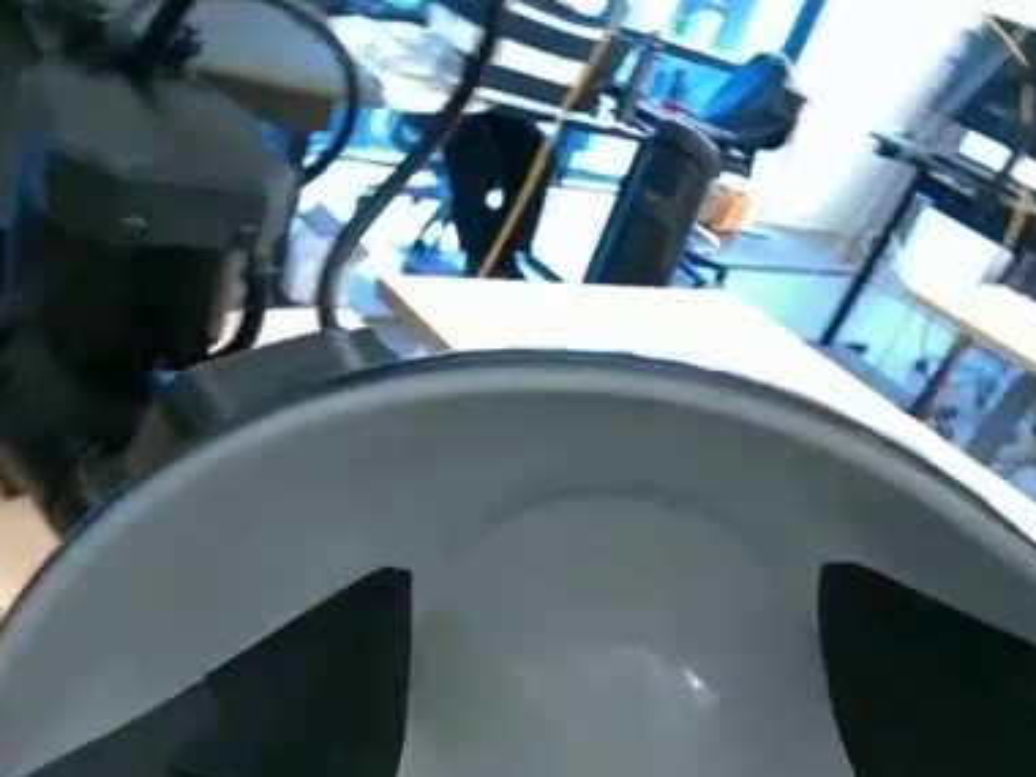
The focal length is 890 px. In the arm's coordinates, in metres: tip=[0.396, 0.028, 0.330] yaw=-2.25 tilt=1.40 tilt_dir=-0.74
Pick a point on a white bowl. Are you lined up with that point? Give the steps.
White bowl: pixel (603, 598)
Spot straight below the gripper: (561, 727)
Gap right in the image ~ -0.001 m
Gap up in the image ~ 0.007 m
Image right, in the arm's axes = (cos(yaw), sin(yaw)) = (cos(-2.25), sin(-2.25)) = (-0.628, -0.778)
Image up, in the arm's axes = (-sin(yaw), cos(yaw)) = (0.778, -0.628)
Move = gap right * image right + gap up * image up = -0.001 * (-0.628, -0.778) + 0.007 * (0.778, -0.628) = (0.006, -0.004) m
New position = tip + move = (0.396, 0.028) + (0.006, -0.004) = (0.402, 0.024) m
Distance to move = sqrt(0.006**2 + (-0.004)**2) = 0.007 m
Lined up (within 0.02 m)? 0.007 < 0.02, so yes
